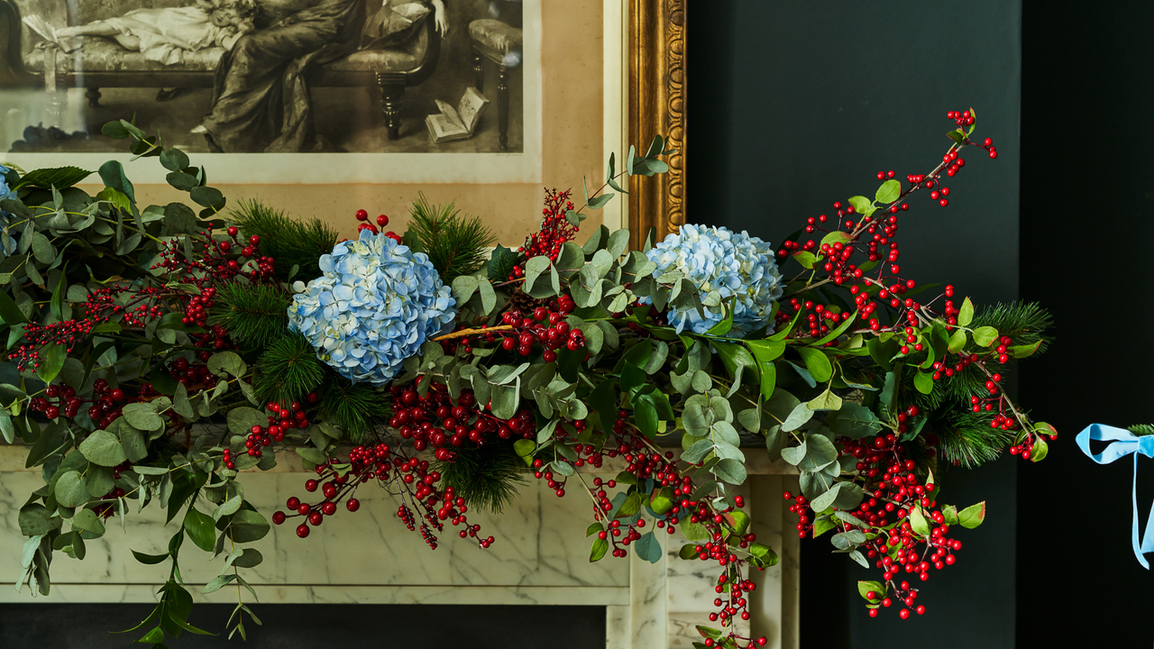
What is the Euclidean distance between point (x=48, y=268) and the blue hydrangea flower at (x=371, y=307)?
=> Approximately 36.6 cm.
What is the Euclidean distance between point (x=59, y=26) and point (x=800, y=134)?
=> Approximately 99.3 cm.
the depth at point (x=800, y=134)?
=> Approximately 108.7 cm.
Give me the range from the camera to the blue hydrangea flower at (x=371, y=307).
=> Approximately 74.8 cm.
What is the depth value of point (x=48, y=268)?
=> Approximately 81.6 cm.
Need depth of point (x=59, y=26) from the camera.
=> Approximately 100.8 cm.
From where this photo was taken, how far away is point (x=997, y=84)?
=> Approximately 101.7 cm.
